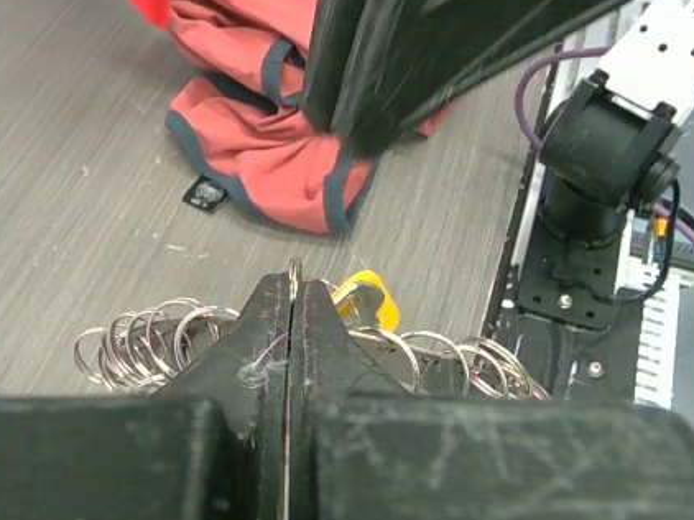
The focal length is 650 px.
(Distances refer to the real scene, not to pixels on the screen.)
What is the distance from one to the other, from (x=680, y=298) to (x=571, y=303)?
8.6cm

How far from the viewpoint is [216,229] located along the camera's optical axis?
1.852 ft

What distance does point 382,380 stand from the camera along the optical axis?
0.09 meters

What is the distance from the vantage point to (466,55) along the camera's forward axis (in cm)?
14.5

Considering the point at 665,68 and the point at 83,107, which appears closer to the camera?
the point at 665,68

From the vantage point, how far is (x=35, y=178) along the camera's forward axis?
0.60 meters

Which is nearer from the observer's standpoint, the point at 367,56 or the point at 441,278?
the point at 367,56

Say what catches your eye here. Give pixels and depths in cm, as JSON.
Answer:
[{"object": "small dark tag", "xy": [201, 195], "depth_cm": 58.2}, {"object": "red cloth", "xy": [263, 142], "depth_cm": 59.8}]

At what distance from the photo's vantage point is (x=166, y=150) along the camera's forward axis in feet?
2.01

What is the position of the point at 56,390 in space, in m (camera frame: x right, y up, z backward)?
(-0.226, -0.102, -0.490)

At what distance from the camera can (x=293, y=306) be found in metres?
0.12

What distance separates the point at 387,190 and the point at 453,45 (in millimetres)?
443

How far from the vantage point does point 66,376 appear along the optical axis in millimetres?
496

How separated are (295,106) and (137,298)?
0.736ft

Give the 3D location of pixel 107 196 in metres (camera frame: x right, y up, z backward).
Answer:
(-0.224, 0.059, -0.585)

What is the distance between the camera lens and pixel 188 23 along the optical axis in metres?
0.57

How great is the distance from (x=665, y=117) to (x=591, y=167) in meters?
0.05

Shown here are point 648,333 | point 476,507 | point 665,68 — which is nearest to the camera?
point 476,507
